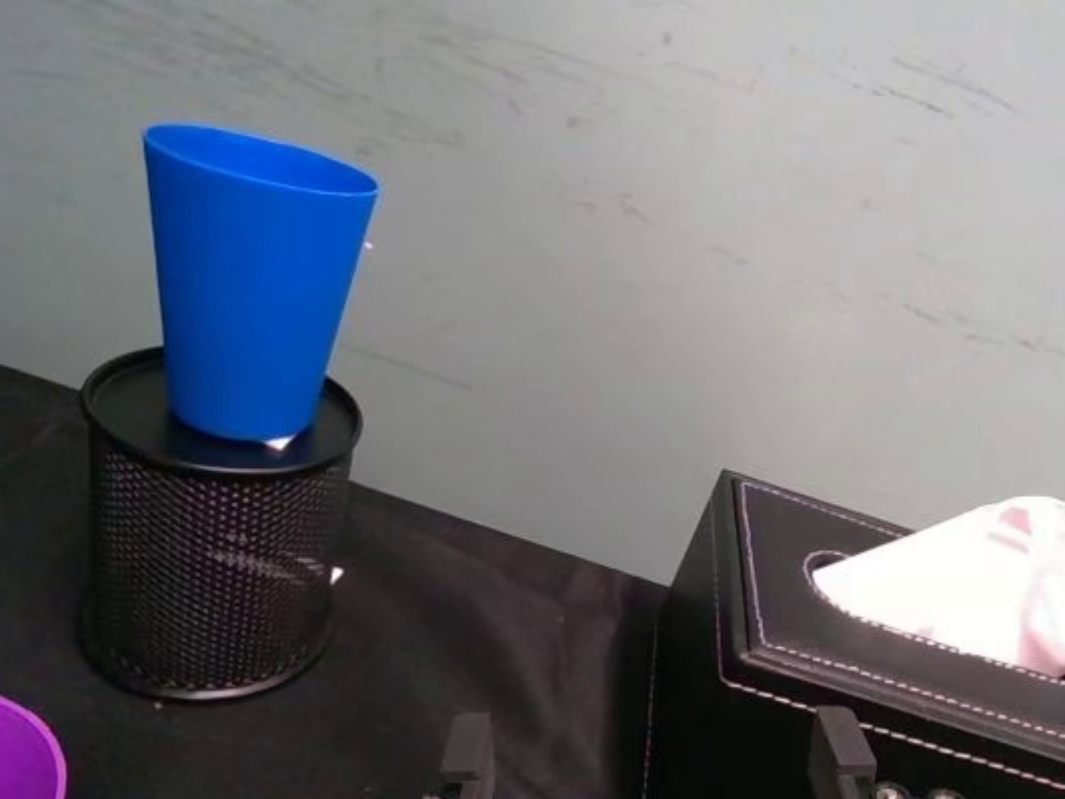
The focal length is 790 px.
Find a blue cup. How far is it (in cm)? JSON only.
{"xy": [261, 219], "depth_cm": 20.5}
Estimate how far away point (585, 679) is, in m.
0.34
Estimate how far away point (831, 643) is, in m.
0.25
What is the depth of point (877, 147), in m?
0.54
